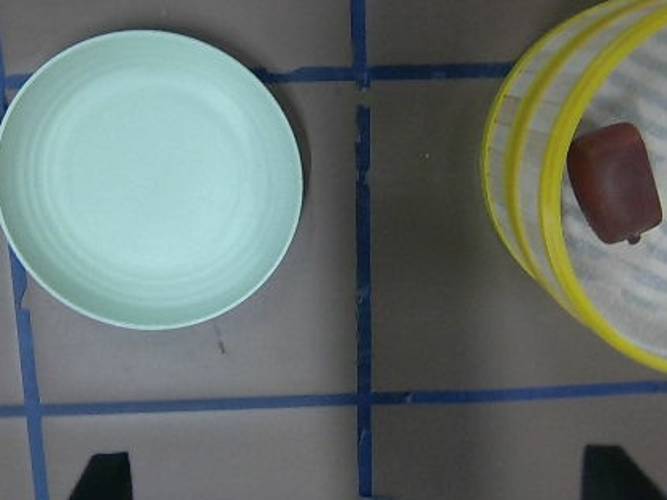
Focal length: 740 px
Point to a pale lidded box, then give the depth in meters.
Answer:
No pale lidded box in view, so I can't say.
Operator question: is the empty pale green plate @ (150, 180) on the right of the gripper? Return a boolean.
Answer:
False
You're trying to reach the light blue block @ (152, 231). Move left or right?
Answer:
I can't find the light blue block in this picture.
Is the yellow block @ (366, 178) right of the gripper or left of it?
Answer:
There isn't a yellow block in this view.
